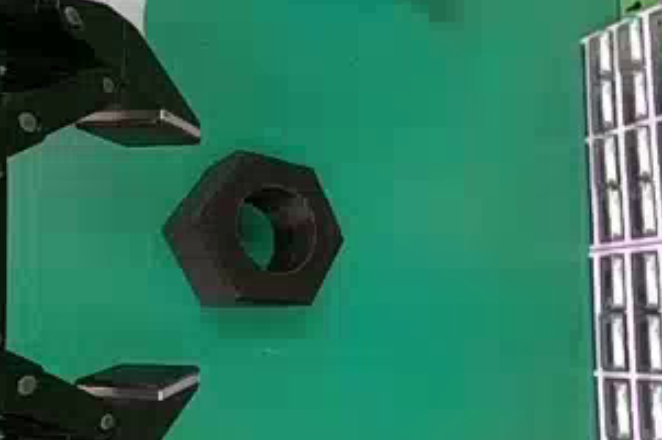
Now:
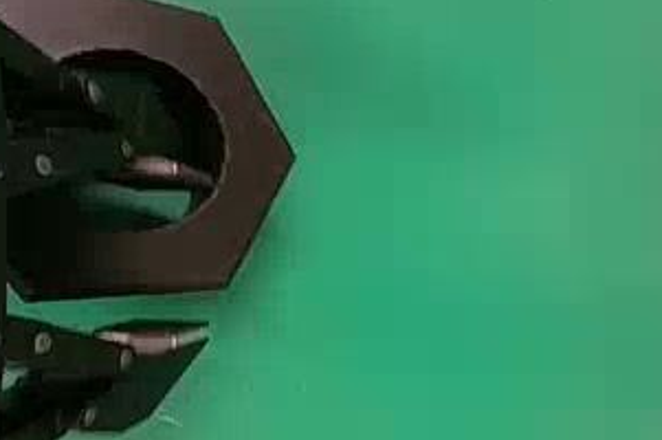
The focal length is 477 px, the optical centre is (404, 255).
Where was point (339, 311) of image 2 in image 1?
[349, 290]
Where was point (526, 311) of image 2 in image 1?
[456, 286]
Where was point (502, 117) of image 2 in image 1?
[432, 163]
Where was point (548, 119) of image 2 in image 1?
[461, 161]
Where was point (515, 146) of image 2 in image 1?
[442, 181]
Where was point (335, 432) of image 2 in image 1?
[352, 363]
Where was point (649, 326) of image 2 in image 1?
[535, 294]
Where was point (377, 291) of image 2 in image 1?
[368, 278]
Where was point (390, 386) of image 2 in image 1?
[380, 335]
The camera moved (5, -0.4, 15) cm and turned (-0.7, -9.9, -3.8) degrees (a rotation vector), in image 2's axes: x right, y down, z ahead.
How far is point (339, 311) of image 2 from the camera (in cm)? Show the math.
Match in image 1: (349, 290)
Lens distortion: small
With the camera's turn undone = (349, 290) rotated by (0.7, 9.9, 3.8) degrees = (430, 283)
Parallax in x = 430 - 339 = 91 px
Pixels from centre = 430 - 404 = 26 px
Depth = (focal length * move right - pixels from centre * move ahead) / parallax = (477 * 5 - 26 * 15) / 91 = (2385 - 390) / 91 = 1995 / 91 = 21.9 cm
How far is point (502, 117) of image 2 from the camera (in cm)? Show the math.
Match in image 1: (432, 163)
Lens distortion: small
With the camera's turn undone = (432, 163) rotated by (0.7, 9.9, 3.8) degrees = (523, 159)
Parallax in y = 159 - 117 = 42 px
Pixels from centre = 159 - 255 = -96 px
Depth = (focal length * move down - pixels from centre * move ahead) / parallax = (477 * (-0.4) - (-96) * 15) / 42 = (-190.8 - (-1440)) / 42 = 1249.2 / 42 = 29.7 cm
